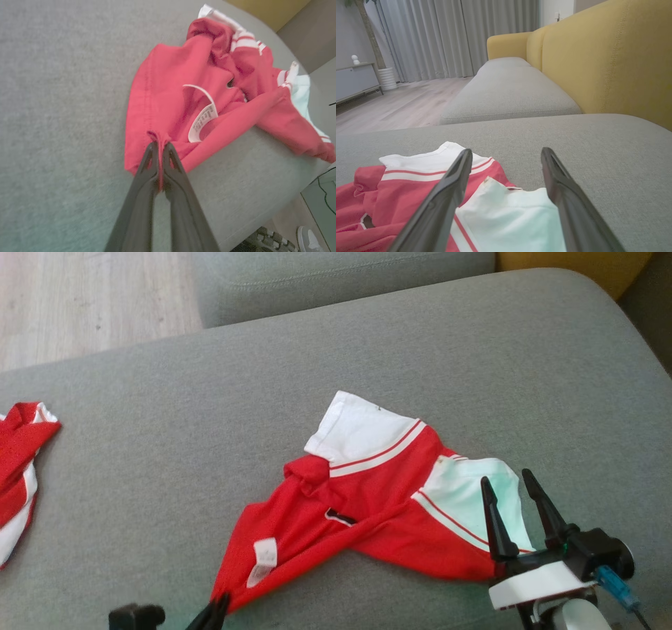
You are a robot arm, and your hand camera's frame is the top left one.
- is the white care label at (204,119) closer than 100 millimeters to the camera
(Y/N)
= N
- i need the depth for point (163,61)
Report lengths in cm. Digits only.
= 15.7
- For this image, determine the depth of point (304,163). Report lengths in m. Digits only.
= 0.282
